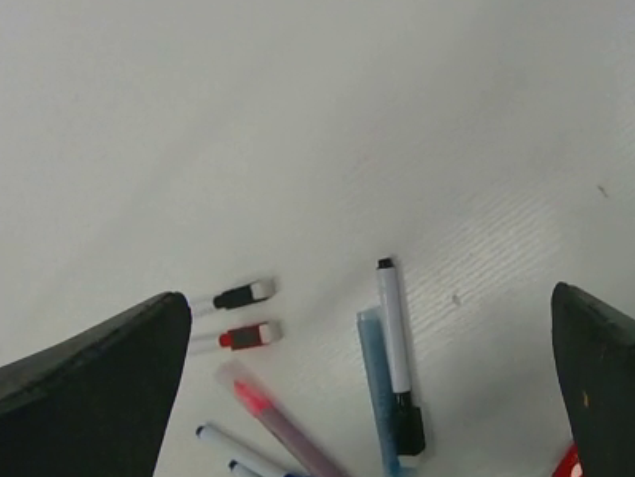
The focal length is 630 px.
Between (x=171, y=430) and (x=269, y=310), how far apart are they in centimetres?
12.1

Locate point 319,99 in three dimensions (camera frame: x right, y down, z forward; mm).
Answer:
(1, -78, 353)

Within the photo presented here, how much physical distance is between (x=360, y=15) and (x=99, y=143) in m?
0.217

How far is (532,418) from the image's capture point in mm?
300

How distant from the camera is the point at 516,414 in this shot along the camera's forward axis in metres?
0.304

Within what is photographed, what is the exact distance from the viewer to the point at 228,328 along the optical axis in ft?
1.311

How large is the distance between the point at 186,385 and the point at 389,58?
0.808 feet

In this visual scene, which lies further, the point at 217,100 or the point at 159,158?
the point at 159,158

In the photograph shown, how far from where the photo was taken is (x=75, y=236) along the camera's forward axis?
474 mm

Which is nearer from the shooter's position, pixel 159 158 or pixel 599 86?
pixel 599 86

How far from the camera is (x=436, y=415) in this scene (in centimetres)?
32.8

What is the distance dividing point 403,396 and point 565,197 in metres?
0.133

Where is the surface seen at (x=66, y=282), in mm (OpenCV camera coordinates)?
(-183, 32, 484)

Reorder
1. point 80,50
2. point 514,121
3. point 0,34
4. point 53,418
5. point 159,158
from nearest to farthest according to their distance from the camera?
1. point 53,418
2. point 514,121
3. point 159,158
4. point 80,50
5. point 0,34

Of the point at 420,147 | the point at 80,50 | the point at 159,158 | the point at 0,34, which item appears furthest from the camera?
the point at 0,34

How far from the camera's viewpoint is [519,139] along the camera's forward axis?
0.961 feet

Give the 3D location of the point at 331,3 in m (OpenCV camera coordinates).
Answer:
(0.008, -0.130, 0.344)

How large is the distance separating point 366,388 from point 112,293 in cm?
20.5

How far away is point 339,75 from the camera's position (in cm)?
34.4

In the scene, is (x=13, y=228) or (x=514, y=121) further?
(x=13, y=228)

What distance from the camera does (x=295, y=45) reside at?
0.359m

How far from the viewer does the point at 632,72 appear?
0.862ft

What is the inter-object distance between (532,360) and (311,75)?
0.637ft
